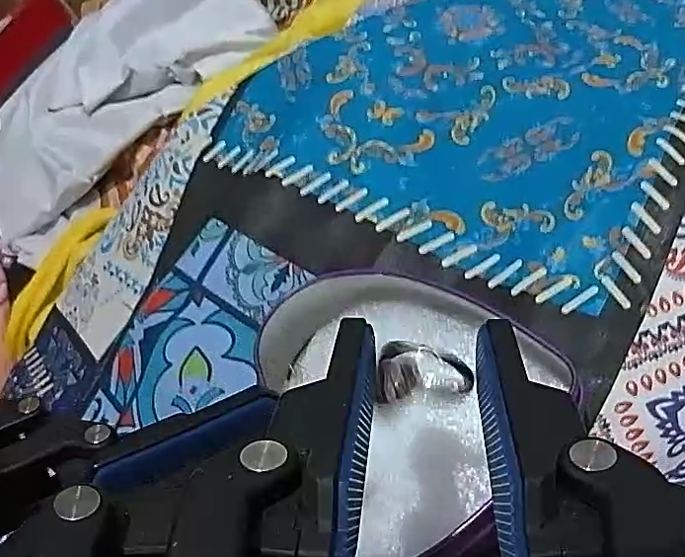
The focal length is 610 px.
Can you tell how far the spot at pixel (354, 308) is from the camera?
Roughly 202 mm from the viewpoint.
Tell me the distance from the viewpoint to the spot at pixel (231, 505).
Maybe 72 mm.
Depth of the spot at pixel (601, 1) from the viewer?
I'd estimate 292 mm.
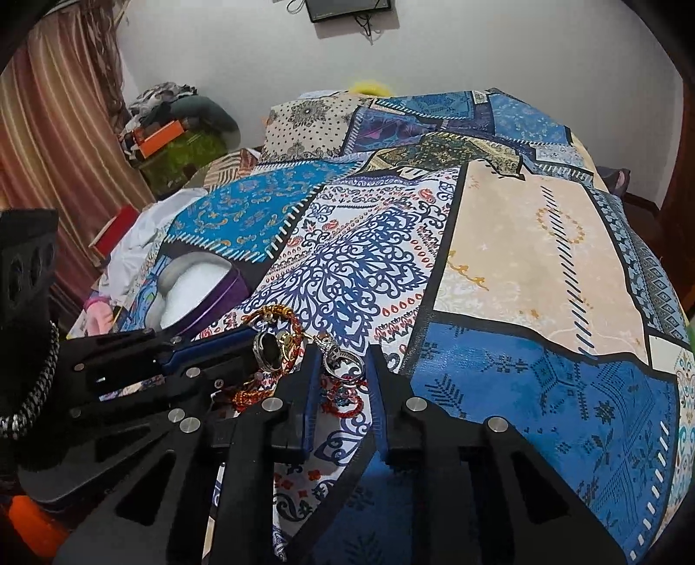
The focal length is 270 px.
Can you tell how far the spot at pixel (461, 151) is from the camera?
Roughly 346 mm from the viewpoint.
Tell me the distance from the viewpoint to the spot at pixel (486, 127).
Maybe 454 mm.
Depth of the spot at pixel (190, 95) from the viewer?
I'd estimate 1130 mm.
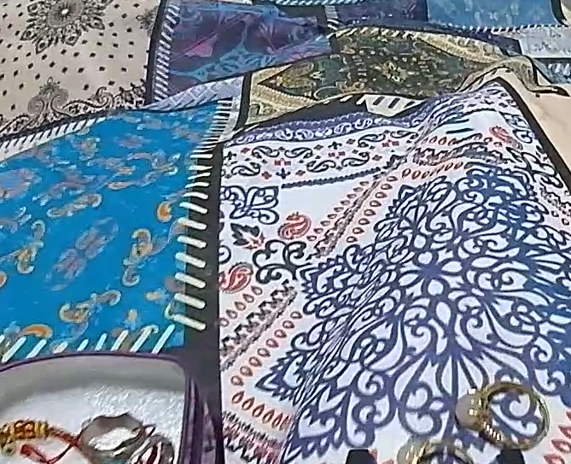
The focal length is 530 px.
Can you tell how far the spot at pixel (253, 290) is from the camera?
Roughly 219 mm from the viewpoint.
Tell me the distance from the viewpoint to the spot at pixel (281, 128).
Maybe 295 mm.
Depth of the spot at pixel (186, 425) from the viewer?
I'd estimate 137 mm.
